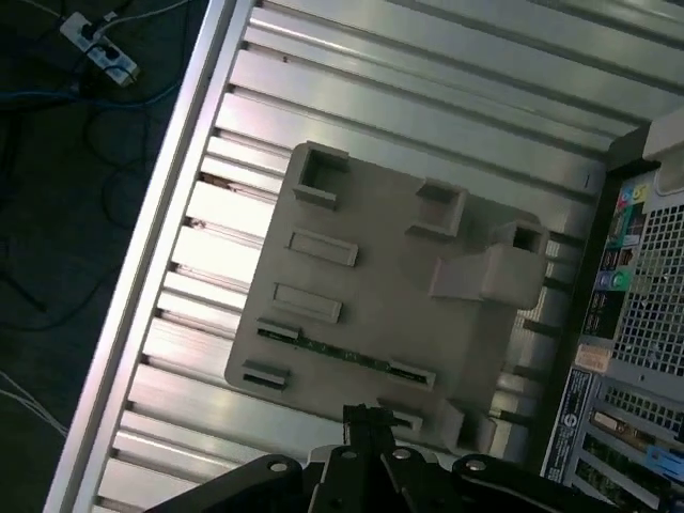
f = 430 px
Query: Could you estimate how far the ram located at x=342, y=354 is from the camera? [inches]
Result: 13.4 inches.
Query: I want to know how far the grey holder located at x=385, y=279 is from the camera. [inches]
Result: 13.6 inches.
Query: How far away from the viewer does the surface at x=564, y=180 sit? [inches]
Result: 14.2 inches.
